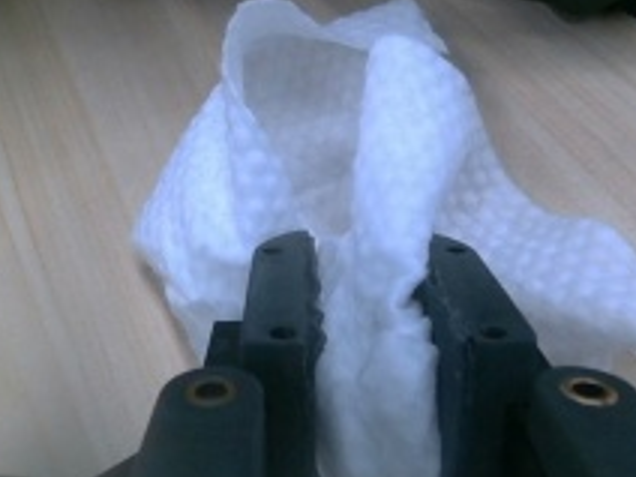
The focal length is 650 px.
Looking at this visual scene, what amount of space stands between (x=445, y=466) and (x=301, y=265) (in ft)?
0.102

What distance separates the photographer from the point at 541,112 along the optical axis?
0.134 metres

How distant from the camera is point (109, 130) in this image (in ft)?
0.510

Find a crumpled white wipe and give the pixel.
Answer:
[373,115]

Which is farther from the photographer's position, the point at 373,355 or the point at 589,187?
the point at 589,187

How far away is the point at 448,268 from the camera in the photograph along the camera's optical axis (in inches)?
3.31

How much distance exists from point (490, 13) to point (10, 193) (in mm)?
119

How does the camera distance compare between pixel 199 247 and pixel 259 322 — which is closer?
pixel 259 322

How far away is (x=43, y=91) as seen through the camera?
16.8cm

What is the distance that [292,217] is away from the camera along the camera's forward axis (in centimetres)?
10.1

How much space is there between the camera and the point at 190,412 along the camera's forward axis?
0.063m

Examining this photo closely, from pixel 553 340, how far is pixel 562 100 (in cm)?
6.6

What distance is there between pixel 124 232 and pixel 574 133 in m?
0.094

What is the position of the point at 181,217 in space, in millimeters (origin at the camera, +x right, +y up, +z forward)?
(-23, 3, 109)

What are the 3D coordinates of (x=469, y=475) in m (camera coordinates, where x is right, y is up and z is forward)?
(0.017, -0.026, 0.072)

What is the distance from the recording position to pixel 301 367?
0.071 metres

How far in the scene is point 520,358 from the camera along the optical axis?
70 millimetres
